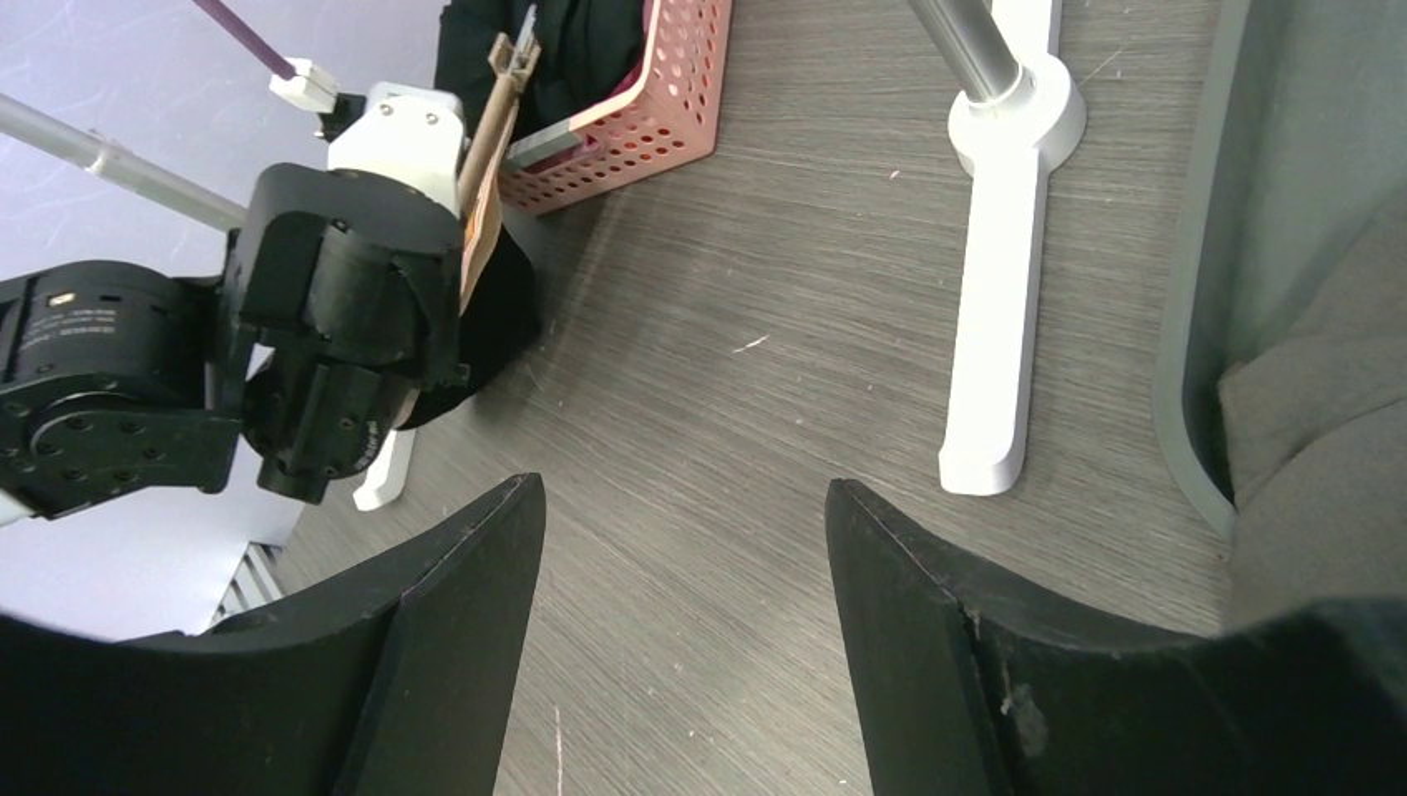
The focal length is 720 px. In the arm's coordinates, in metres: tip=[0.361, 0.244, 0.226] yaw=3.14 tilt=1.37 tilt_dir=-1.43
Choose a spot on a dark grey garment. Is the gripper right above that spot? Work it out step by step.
Dark grey garment: pixel (1316, 398)
Spot straight below the gripper: (979, 620)
Gap right in the picture ≈ 0.124 m
Gap up in the picture ≈ 0.040 m
Picture right, in the arm's axes = (cos(yaw), sin(yaw)) = (cos(3.14), sin(3.14)) = (-1.000, 0.002)
Picture up, in the arm's axes = (-sin(yaw), cos(yaw)) = (-0.002, -1.000)
Move = gap right * picture right + gap up * picture up = 0.124 * (-1.000, 0.002) + 0.040 * (-0.002, -1.000) = (-0.124, -0.040) m
Goal = tip + move = (0.361, 0.244) + (-0.124, -0.040) = (0.237, 0.204) m
Distance to move = sqrt((-0.124)^2 + (-0.040)^2) = 0.130 m
Lined up (within 0.02 m)? 0.130 >= 0.02, so no
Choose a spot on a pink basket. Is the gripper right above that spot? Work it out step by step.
Pink basket: pixel (647, 131)
Spot straight below the gripper: (979, 620)
Gap right in the picture ≈ -0.141 m
Gap up in the picture ≈ 0.317 m
Picture right, in the arm's axes = (cos(yaw), sin(yaw)) = (cos(3.14), sin(3.14)) = (-1.000, 0.002)
Picture up, in the arm's axes = (-sin(yaw), cos(yaw)) = (-0.002, -1.000)
Move = gap right * picture right + gap up * picture up = -0.141 * (-1.000, 0.002) + 0.317 * (-0.002, -1.000) = (0.140, -0.317) m
Goal = tip + move = (0.361, 0.244) + (0.140, -0.317) = (0.501, -0.073) m
Distance to move = sqrt(0.140^2 + (-0.317)^2) = 0.347 m
Lined up (within 0.02 m)? 0.347 >= 0.02, so no
